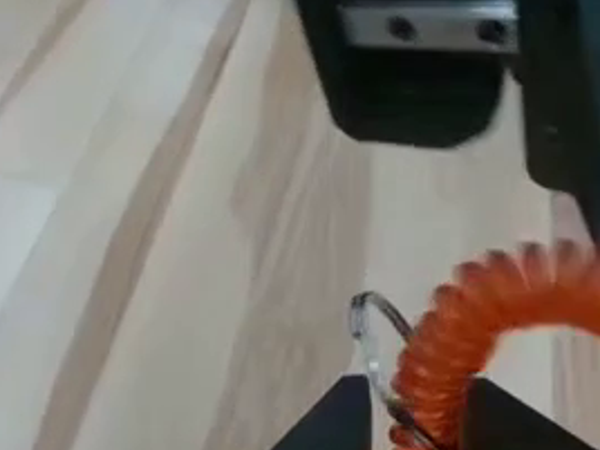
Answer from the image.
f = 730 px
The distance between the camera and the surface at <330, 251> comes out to 13 inches.
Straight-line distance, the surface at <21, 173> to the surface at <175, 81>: 4 inches.
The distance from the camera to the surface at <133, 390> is 10 inches.
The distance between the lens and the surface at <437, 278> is 13 inches.
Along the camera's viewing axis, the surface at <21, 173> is 12 inches out.
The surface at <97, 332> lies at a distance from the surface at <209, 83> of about 6 inches.
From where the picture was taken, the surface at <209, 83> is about 14 inches away.
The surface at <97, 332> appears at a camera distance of 11 inches.
